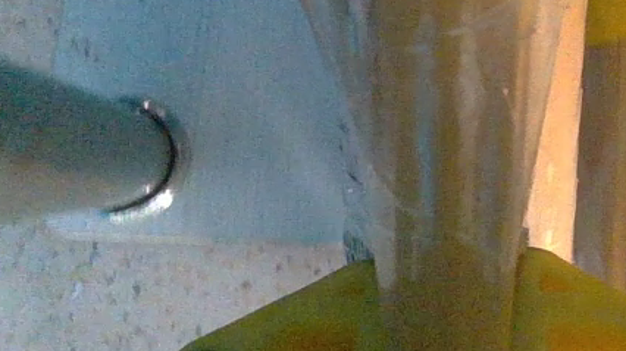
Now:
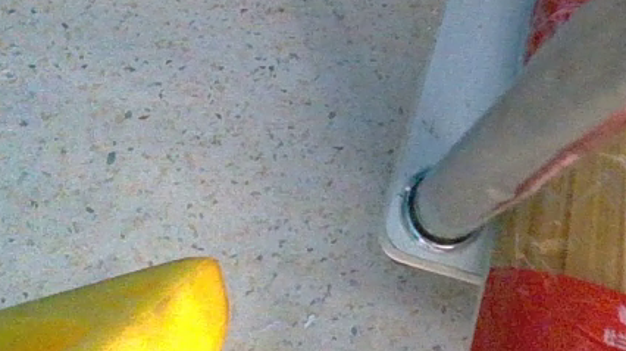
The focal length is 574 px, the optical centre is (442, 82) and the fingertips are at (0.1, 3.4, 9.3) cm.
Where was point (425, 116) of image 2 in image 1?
[74, 34]
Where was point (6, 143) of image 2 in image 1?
out of view
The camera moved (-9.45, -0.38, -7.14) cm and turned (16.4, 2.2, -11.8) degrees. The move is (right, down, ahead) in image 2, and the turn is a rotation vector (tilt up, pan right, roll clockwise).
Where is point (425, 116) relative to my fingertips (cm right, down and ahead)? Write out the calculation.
Match in image 1: (74, 34)
Lens distortion: small
Without the rotation = (74, 34) rotated by (-16.4, -2.2, 11.8) degrees = (44, 120)
Disparity in x = 44 - 425 = -381 px
Pixels from centre = 44 - 442 = -398 px
Depth = (focal length * move right - pixels from centre * move ahead) / disparity = (574 * (-9.45) - (-398) * (-7.14)) / (-381) = (-5424.3 - 2841.72) / (-381) = -8266.02 / (-381) = 21.7 cm
Right of the camera = (x - centre x) * depth / focal length = (425 - 442) * 21.7 / 574 = -0.6 cm
Down from the camera = (y - centre y) * depth / focal length = (116 - 82) * 21.7 / 574 = 1.3 cm
Offset = (right, down, depth) - fingertips = (-0.6, 1.3, 21.7) - (0.1, 3.4, 9.3) = (-0.7, -2.1, 12.4) cm
Is that point where the fingertips would close? no
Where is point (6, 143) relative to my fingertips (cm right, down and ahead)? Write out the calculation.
Match in image 1: out of view, so can't triangulate
Depth ≈ 23.4 cm
Right of the camera ≈ -18.0 cm
Down from the camera ≈ 2.5 cm
Offset = (right, down, depth) - fingertips = (-18.0, 2.5, 23.4) - (0.1, 3.4, 9.3) = (-18.1, -0.9, 14.1) cm
Is that point where the fingertips would close? no
